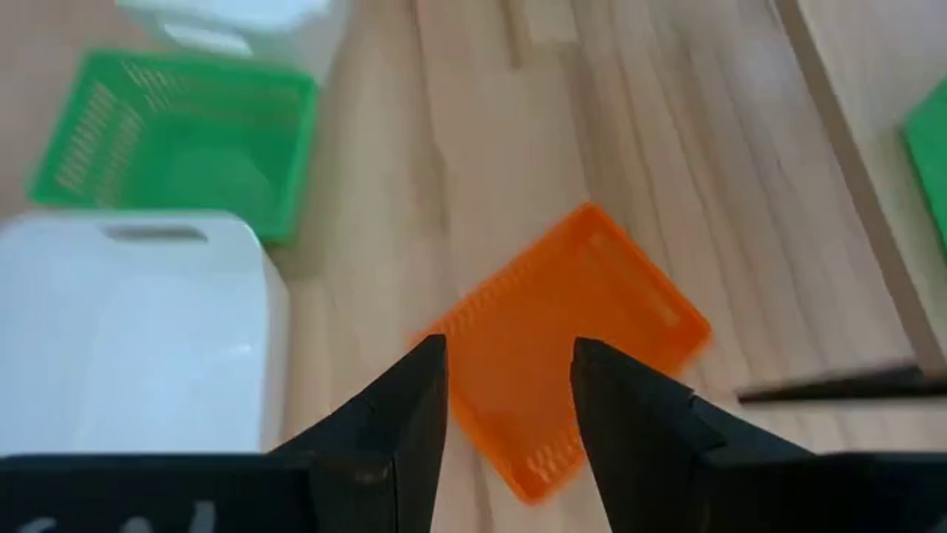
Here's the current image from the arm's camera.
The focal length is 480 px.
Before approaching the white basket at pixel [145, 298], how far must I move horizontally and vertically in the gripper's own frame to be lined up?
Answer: Left: 22.9 cm / down: 7.5 cm
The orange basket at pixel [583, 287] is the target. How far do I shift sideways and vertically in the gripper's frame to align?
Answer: Right: 7.0 cm / down: 7.9 cm
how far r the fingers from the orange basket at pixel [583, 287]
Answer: 24.9 cm
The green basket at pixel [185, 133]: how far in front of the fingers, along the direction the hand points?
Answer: 27.2 cm
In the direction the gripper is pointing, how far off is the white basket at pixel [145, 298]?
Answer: 19.5 cm
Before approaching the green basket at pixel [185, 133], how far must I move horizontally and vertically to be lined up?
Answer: Left: 22.4 cm / up: 2.5 cm
